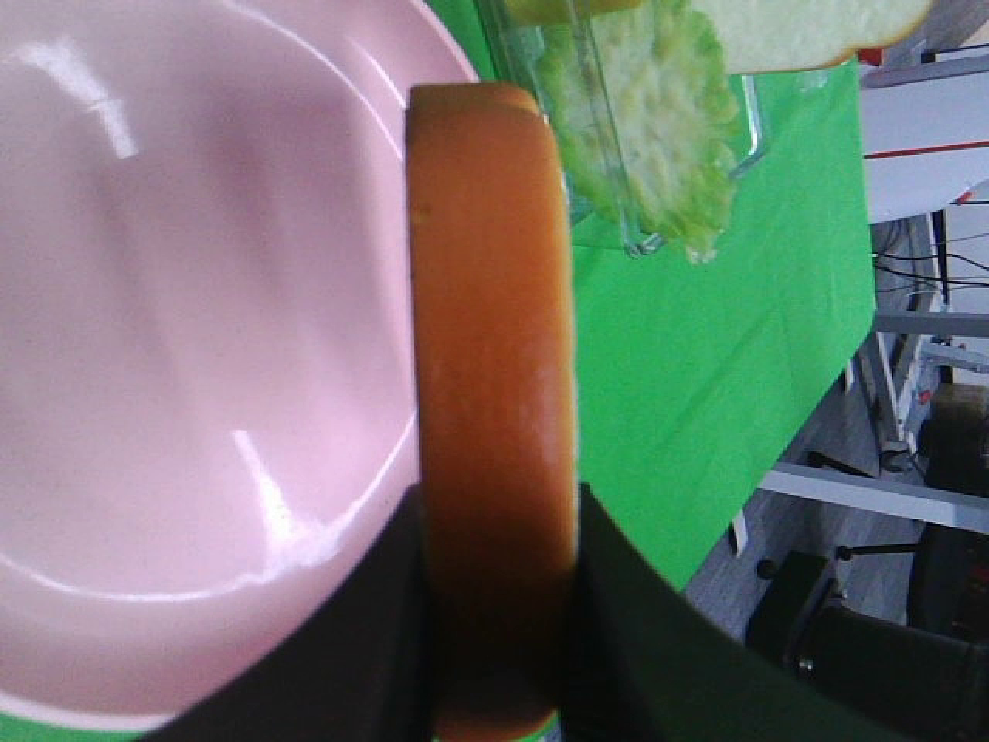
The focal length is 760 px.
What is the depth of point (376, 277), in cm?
25.9
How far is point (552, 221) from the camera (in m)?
0.080
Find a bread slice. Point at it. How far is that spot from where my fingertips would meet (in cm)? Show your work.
Where the fingertips would meet: pixel (491, 537), depth ~ 12.1 cm
Bread slice: pixel (489, 238), depth ~ 7.9 cm
Ahead = object depth - fingertip depth = 7.9 - 12.1 = -4.2 cm
Right of the fingertips ~ 0.0 cm
Down from the fingertips ~ -4.2 cm
Straight-line distance = sqrt(ahead**2 + right**2 + down**2) = sqrt((-4.2)**2 + 0.0**2 + (-4.2)**2) = 5.9 cm
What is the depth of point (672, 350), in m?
0.421
